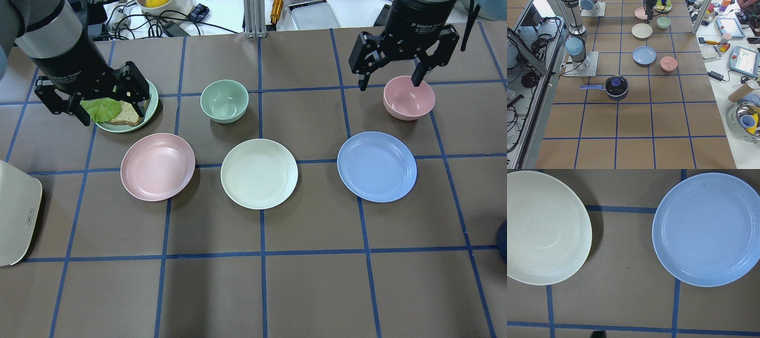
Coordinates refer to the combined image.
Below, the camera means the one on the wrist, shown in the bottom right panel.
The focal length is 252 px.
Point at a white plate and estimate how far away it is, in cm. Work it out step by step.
Position in the image: (534, 227)
Endpoints: (540, 172), (540, 285)
Size in the image = 285 - 172 = 113 px
True size ≈ 20.0 cm
Distance = focal length × true size / size in the image = 252 × 20.0 / 113 = 44.6 cm
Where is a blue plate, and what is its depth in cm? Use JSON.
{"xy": [711, 229], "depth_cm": 45.3}
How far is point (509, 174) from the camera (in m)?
0.408
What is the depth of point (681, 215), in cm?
44.5
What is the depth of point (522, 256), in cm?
46.5
